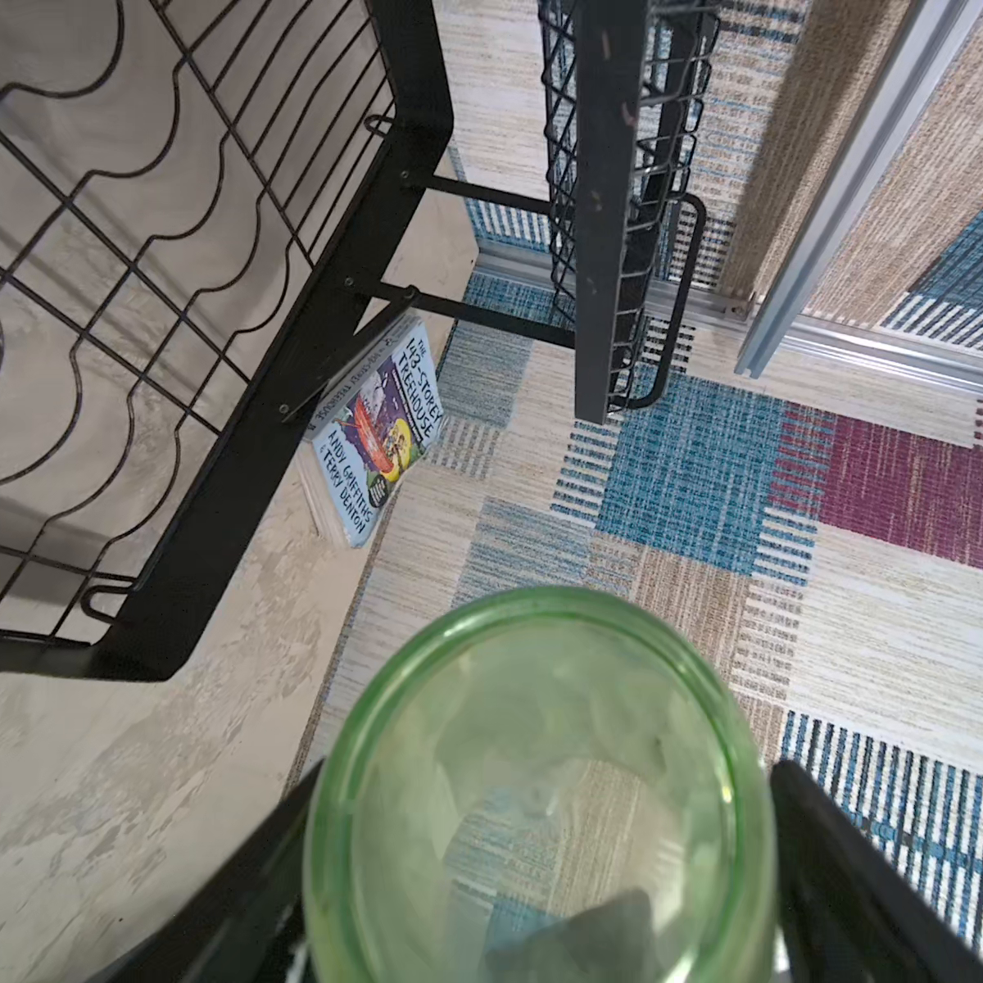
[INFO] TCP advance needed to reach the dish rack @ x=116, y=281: 8.5 in
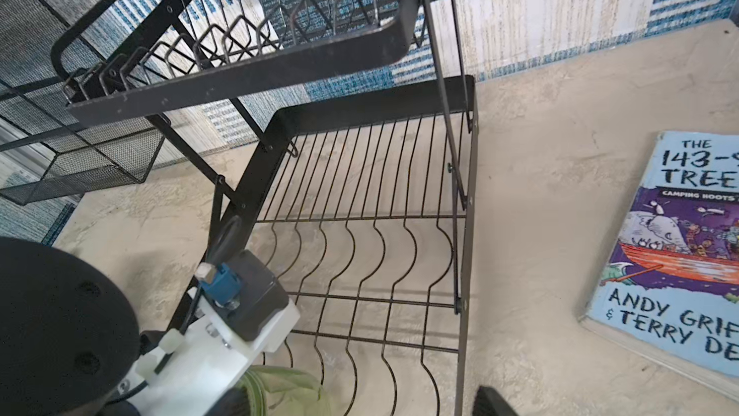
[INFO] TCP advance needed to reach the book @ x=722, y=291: 5.2 in
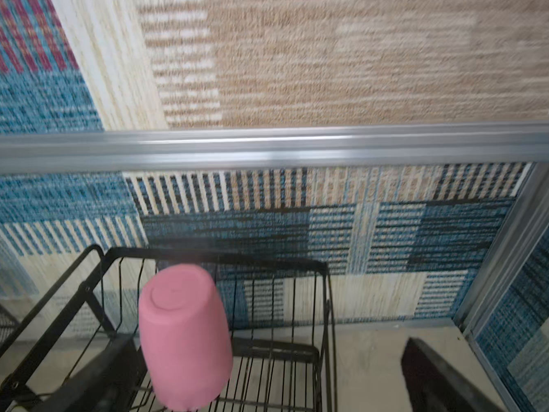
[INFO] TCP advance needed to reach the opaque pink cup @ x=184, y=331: 3.5 in
